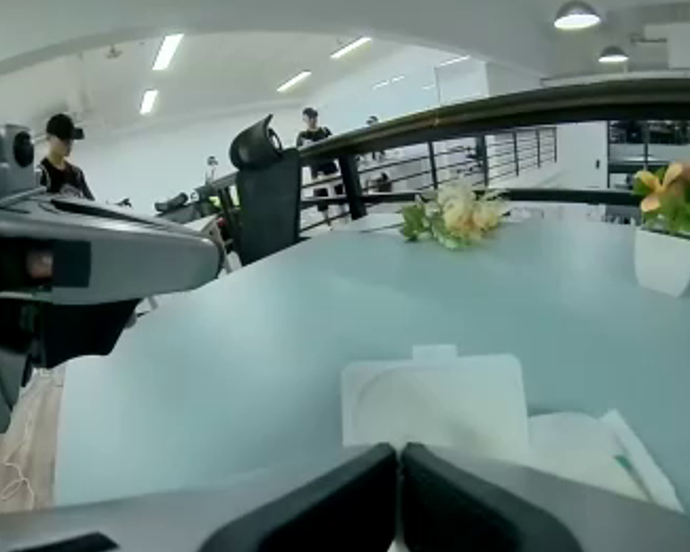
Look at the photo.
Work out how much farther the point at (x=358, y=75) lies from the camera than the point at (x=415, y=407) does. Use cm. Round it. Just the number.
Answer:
482
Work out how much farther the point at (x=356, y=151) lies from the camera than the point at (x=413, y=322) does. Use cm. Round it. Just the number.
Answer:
75
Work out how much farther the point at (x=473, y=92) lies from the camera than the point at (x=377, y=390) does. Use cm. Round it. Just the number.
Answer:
422
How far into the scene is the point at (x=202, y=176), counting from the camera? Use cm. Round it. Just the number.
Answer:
537
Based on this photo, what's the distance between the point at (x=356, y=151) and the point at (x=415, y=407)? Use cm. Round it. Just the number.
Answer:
105
